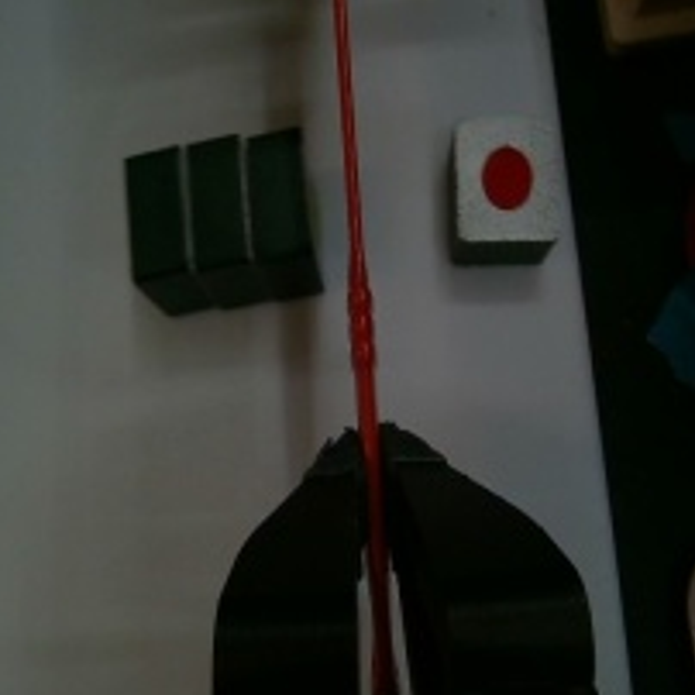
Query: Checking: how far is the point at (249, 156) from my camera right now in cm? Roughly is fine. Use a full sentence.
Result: The camera sees the point at (249, 156) at a depth of 20 cm.
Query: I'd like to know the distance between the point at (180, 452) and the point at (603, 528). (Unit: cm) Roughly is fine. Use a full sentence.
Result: Measured in 3D, the distance from the point at (180, 452) to the point at (603, 528) is 17 cm.
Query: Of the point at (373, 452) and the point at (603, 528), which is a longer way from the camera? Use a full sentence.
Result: Of the pair the point at (373, 452) and the point at (603, 528), the one farther out is the point at (603, 528).
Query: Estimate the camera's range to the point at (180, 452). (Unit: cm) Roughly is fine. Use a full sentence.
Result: The camera is separated from the point at (180, 452) by 22 cm.
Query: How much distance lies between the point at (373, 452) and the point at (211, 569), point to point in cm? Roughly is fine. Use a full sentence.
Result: distance from the point at (373, 452) to the point at (211, 569) is roughly 12 cm
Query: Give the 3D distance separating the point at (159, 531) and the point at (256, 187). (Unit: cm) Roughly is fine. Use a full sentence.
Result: A string stretched from the point at (159, 531) to the point at (256, 187) would measure 11 cm.
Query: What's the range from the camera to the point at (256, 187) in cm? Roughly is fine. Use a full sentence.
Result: The estimated depth of the point at (256, 187) from the camera is 20 cm.
